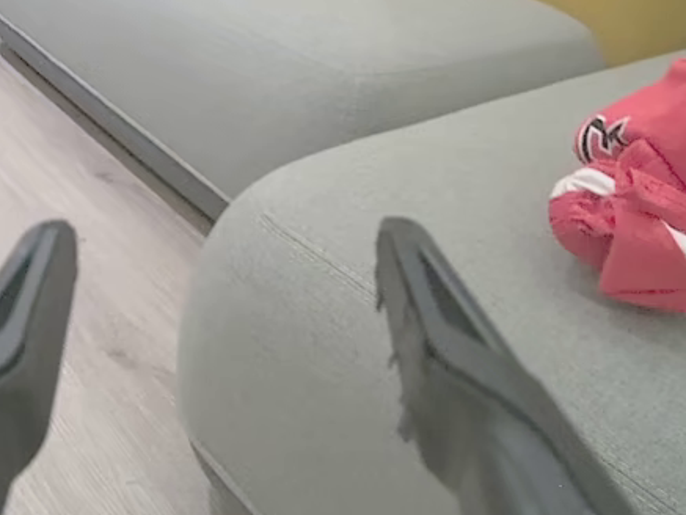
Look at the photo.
(1) Estimate how far the point at x=550, y=272 lies from the point at x=667, y=427 in the physical scene.
Solution: ~115 millimeters
(2) The point at x=550, y=272 — depth?
Solution: It's about 506 millimeters away.
(3) I want the one farther from the camera, the point at x=667, y=427 or the point at x=76, y=107.
Solution: Probably the point at x=76, y=107.
(4) How far off is the point at x=146, y=143 from the point at x=229, y=77?
Solution: Approximately 259 millimeters.
